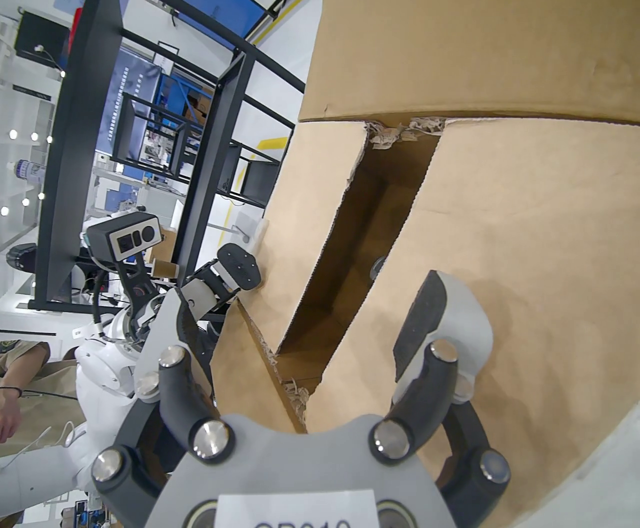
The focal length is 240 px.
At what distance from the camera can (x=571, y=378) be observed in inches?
3.04

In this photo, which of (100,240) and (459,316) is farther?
(100,240)

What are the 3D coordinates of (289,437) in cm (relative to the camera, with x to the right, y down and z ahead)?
(-0.5, 4.3, 6.1)

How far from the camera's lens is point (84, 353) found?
29.7 cm

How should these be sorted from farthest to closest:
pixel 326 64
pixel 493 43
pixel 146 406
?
pixel 326 64, pixel 493 43, pixel 146 406

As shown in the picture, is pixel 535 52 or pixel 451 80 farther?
pixel 451 80

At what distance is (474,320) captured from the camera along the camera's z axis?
7.6cm

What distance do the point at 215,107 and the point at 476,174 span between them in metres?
0.916

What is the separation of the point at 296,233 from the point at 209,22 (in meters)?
0.550

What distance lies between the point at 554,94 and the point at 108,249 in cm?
33.5

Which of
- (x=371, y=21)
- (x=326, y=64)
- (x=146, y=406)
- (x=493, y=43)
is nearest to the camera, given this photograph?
(x=146, y=406)

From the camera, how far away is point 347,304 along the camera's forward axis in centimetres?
37.3

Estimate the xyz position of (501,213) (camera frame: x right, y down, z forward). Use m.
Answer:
(0.084, -0.022, 0.102)

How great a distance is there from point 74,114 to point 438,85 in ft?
2.353

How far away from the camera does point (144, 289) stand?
0.881 ft

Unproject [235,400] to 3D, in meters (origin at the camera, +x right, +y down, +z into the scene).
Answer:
(-0.081, 0.144, 0.257)

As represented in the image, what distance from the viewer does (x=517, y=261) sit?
96 mm

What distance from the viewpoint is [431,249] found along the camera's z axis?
12.5cm

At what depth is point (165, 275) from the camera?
78.8cm

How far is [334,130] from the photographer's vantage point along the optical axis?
20.9cm

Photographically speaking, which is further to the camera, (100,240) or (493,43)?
(100,240)

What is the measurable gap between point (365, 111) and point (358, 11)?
0.095 metres
